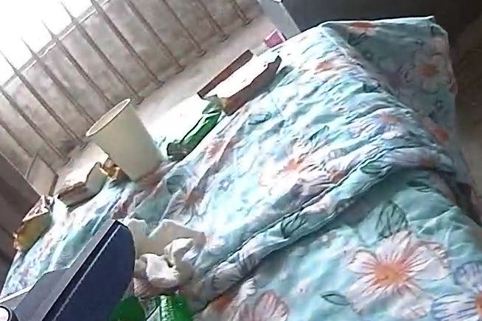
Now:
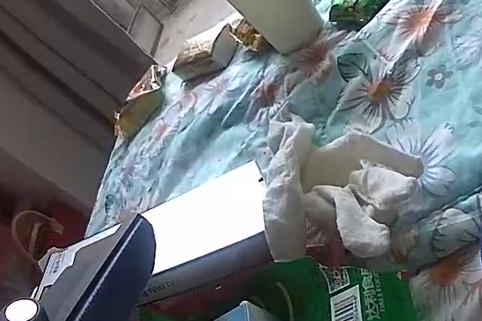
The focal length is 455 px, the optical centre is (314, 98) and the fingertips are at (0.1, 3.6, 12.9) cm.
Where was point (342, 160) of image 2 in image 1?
[160, 240]
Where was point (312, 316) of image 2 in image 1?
out of view
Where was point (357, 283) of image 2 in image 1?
[159, 305]
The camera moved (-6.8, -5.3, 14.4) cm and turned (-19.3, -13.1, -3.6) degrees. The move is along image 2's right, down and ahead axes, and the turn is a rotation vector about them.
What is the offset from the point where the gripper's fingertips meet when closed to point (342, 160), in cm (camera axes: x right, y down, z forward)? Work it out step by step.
Match in image 1: (160, 240)
Lens distortion: too large to triangulate
Depth by eye ≈ 28.0 cm
Right of the camera = (x − centre x) × depth / focal length = (342 − 314) × 28.0 / 455 = 1.7 cm
Down from the camera = (y − centre y) × depth / focal length = (160 − 98) × 28.0 / 455 = 3.8 cm
Offset = (right, down, depth) − fingertips = (1.7, 3.8, 28.0) − (0.1, 3.6, 12.9) = (1.6, 0.2, 15.1) cm
Would the fingertips close on that exact spot? no
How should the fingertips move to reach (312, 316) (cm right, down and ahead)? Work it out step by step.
Match in image 1: out of view, so can't triangulate
Depth by eye ≈ 22.4 cm
Right of the camera ≈ -0.1 cm
Down from the camera ≈ 11.7 cm
Offset = (right, down, depth) − fingertips = (-0.1, 11.7, 22.4) − (0.1, 3.6, 12.9) = (-0.2, 8.1, 9.5) cm
Would the fingertips close on that exact spot? no
